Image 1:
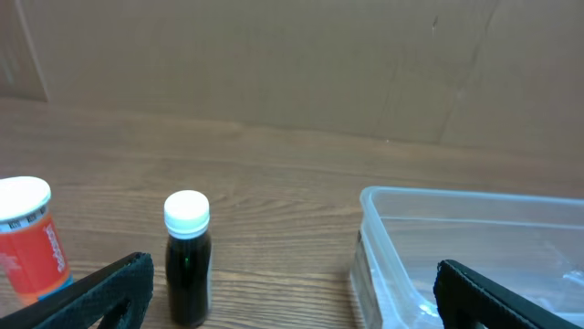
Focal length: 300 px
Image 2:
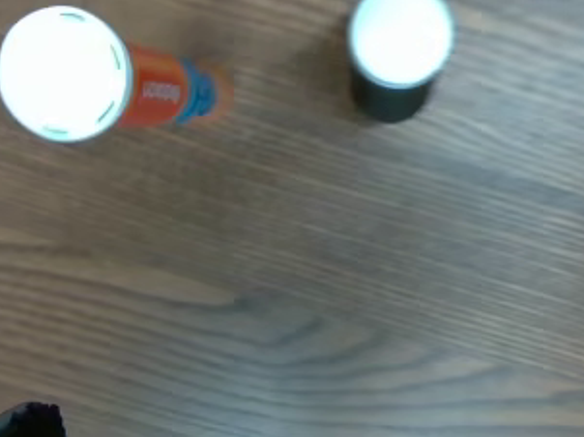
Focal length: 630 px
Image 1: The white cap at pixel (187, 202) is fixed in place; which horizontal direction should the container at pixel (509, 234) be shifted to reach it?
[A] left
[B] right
[A] left
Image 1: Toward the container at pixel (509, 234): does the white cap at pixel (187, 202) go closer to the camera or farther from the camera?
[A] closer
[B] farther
[B] farther
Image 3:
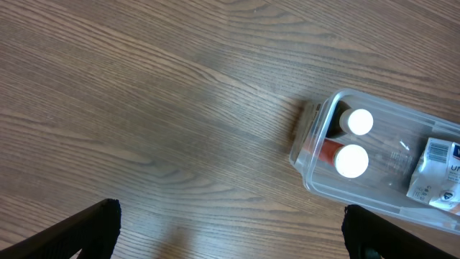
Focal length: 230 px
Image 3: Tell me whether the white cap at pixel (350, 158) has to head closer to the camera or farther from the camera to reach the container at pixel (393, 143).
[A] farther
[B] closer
[A] farther
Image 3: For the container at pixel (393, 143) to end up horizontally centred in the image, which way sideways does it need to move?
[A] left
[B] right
[A] left
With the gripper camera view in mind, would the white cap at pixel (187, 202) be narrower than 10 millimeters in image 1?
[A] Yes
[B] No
[B] No
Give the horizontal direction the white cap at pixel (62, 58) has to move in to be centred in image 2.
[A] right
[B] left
[A] right
